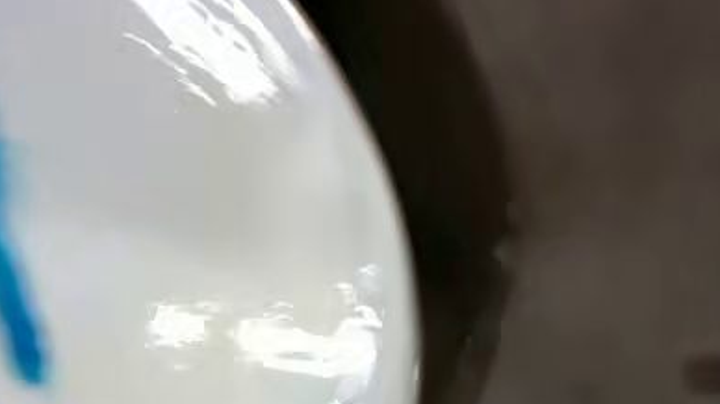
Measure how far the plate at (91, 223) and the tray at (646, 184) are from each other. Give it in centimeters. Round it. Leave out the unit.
11
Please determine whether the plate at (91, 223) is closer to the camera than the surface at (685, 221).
No
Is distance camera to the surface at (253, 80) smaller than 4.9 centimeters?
No
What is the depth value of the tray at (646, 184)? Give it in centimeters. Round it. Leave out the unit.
10
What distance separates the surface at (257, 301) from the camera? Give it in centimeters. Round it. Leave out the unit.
13
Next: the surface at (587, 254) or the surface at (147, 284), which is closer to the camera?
surface at (587, 254)
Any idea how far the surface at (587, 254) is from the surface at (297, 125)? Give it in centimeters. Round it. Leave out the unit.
6
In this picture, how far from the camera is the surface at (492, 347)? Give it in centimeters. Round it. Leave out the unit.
12
